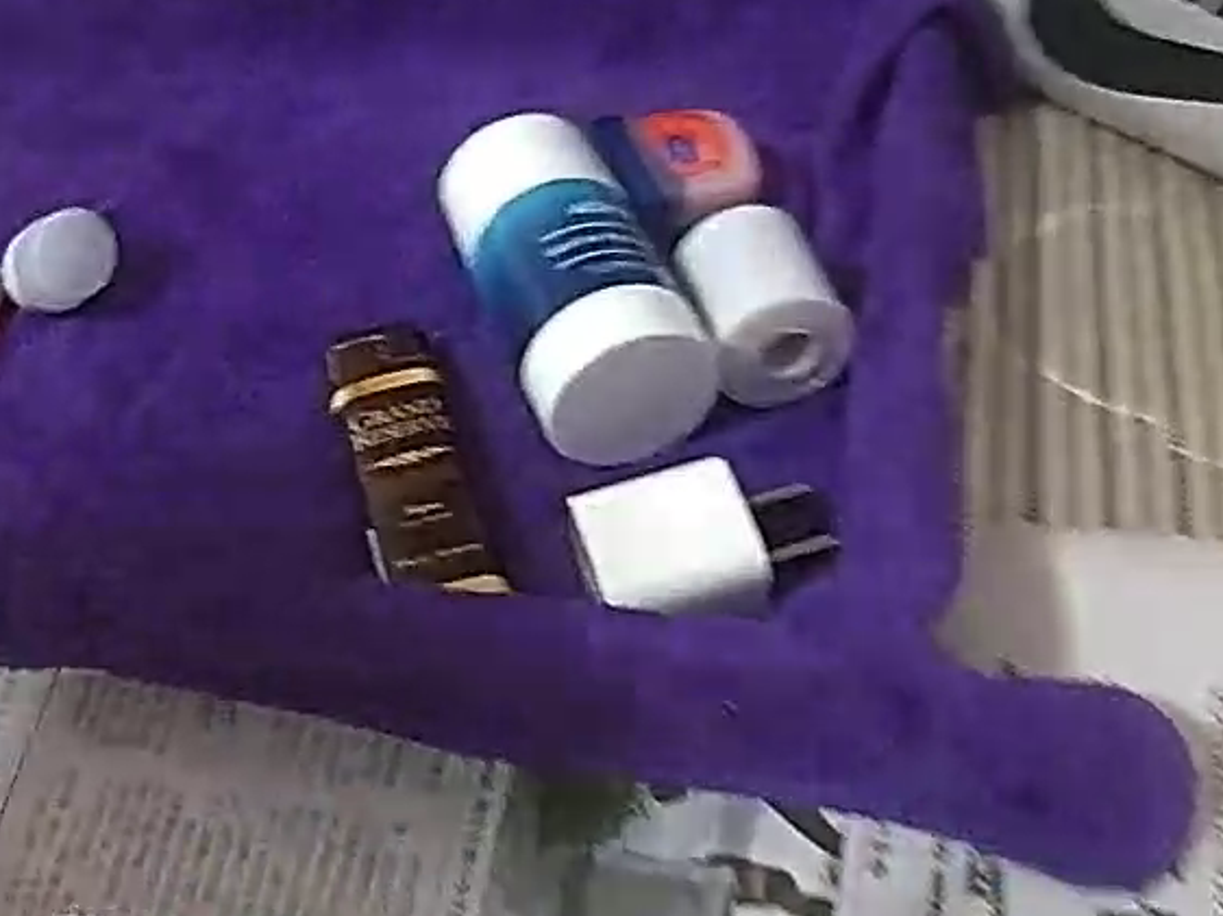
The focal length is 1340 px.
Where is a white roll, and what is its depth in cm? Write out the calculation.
Position in the image: (767, 294)
Opposite edges: (727, 206), (805, 393)
Span in pixels = √((805 - 727)² + (393 - 206)²) = 203 px
Actual span ≈ 4.2 cm
Distance from the camera = focal length · actual span / span in pixels = 1340 · 4.2 / 203 = 27.7 cm
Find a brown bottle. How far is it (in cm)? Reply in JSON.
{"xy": [412, 458], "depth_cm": 26.0}
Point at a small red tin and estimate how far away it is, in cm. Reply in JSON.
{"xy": [701, 157], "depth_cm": 29.2}
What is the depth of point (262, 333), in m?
0.297
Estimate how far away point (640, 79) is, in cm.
33.2
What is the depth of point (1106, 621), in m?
0.241
